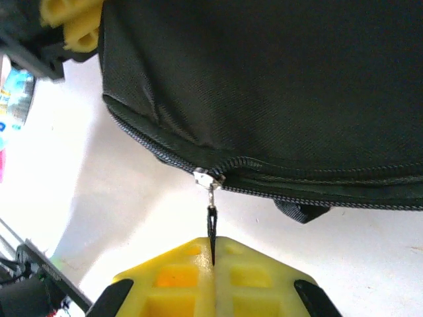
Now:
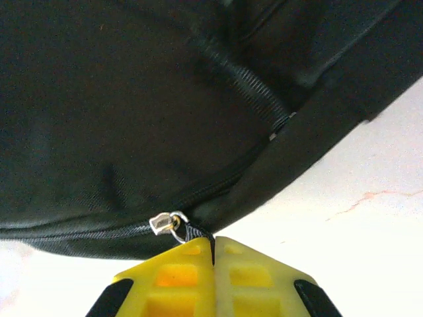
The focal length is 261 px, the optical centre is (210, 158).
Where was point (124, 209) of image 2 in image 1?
[311, 153]
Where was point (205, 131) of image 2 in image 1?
[412, 97]
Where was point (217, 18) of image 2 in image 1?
out of view
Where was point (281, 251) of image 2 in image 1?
out of view
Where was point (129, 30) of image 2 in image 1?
out of view
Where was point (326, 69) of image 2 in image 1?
out of view
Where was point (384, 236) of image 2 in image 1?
out of view
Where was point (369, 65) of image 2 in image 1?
out of view
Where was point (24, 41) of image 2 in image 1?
out of view
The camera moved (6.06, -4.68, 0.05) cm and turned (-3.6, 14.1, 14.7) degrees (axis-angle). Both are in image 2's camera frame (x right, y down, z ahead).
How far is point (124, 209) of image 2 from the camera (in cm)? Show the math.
Same point in image 1: (311, 153)
Lens distortion: small
Corrected for the turn = (311, 153) rotated by (3.6, -14.1, -14.7) degrees = (237, 121)
Disparity in x = 237 − 124 = 113 px
Pixels from centre = 237 − 210 = 27 px
Depth = (focal length × move right − pixels from centre × move ahead) ÷ disparity = (261 × 6.06 − 27 × 0.05) ÷ 113 = (1581.66 − 1.35) ÷ 113 = 1580.31 ÷ 113 = 14.0 cm
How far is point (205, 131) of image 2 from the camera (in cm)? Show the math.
Same point in image 1: (412, 97)
Lens distortion: small
Corrected for the turn = (412, 97) rotated by (3.6, -14.1, -14.7) degrees = (307, 52)
Disparity in x = 307 − 205 = 102 px
Pixels from centre = 307 − 210 = 97 px
Depth = (focal length × move right − pixels from centre × move ahead) ÷ disparity = (261 × 6.06 − 97 × 0.05) ÷ 102 = (1581.66 − 4.85) ÷ 102 = 1576.81 ÷ 102 = 15.5 cm
